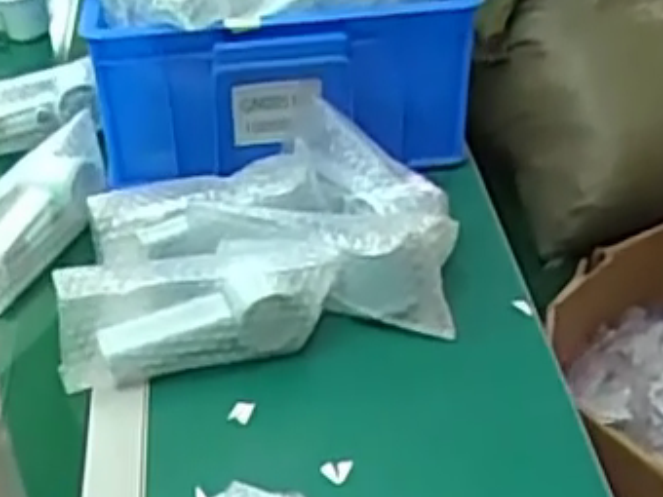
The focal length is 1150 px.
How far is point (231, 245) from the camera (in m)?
0.90
